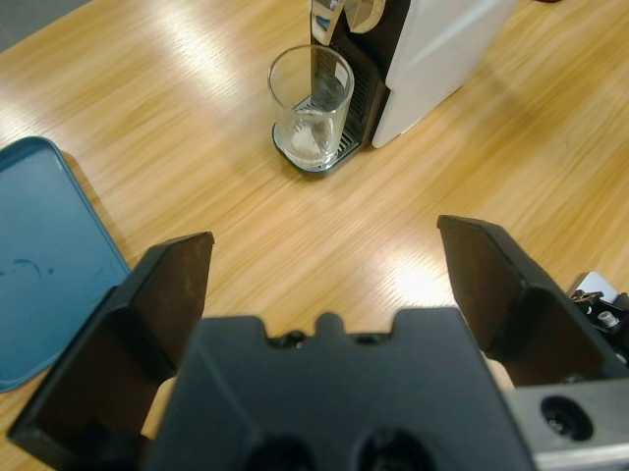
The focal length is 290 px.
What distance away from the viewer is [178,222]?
12.41 inches

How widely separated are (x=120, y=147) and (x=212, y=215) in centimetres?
13.5

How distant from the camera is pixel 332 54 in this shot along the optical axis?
9.62 inches

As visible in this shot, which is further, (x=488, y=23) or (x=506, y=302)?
(x=488, y=23)

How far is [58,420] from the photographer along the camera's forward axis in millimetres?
54

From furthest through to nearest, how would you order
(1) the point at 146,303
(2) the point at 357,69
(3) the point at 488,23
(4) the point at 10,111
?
1. (4) the point at 10,111
2. (3) the point at 488,23
3. (2) the point at 357,69
4. (1) the point at 146,303

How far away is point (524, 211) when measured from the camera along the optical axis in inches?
13.82

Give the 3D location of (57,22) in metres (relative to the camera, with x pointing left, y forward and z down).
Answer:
(0.346, 0.361, -0.306)

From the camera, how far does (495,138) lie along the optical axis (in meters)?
0.372

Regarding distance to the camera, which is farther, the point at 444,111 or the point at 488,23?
the point at 444,111

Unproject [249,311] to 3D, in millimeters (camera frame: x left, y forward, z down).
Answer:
(74, 300, 59)

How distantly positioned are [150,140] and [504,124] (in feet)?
1.439

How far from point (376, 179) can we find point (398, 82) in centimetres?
11.5

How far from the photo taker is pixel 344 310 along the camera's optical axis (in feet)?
1.010

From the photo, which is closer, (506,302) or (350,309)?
(506,302)

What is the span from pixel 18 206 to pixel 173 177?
16.4cm

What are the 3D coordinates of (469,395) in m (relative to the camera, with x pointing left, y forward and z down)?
(-0.022, 0.044, 0.021)

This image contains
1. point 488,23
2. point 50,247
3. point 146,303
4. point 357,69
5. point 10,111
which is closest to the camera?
point 146,303

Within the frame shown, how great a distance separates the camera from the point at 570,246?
1.129ft

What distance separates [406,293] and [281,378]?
28.8 cm

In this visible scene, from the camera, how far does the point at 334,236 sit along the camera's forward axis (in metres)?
0.326

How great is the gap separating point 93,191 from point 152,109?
11.7 cm

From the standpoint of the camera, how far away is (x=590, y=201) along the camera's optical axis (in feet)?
1.184
